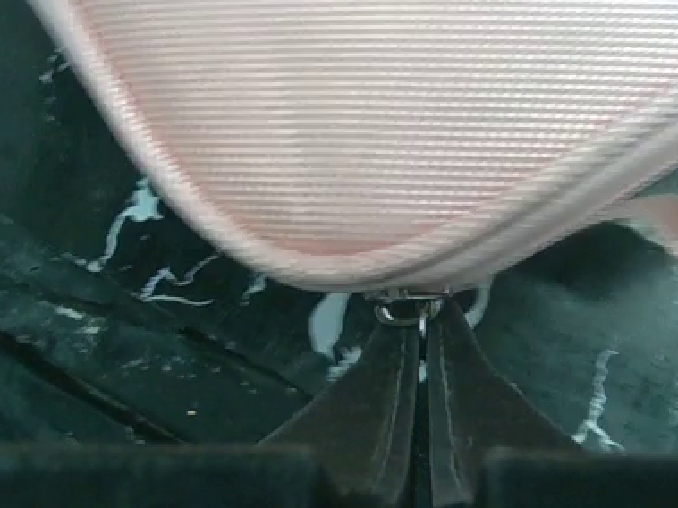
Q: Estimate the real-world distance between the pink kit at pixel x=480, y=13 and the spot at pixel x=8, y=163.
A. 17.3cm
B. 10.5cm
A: A. 17.3cm
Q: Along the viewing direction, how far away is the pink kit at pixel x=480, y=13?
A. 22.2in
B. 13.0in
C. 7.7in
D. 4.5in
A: D. 4.5in
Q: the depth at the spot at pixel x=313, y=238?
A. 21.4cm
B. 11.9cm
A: B. 11.9cm
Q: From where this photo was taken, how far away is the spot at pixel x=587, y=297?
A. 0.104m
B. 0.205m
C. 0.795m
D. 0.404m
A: B. 0.205m
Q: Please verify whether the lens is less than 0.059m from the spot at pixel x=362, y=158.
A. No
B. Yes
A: A. No
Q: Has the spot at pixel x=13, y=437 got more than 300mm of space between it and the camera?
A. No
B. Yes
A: A. No
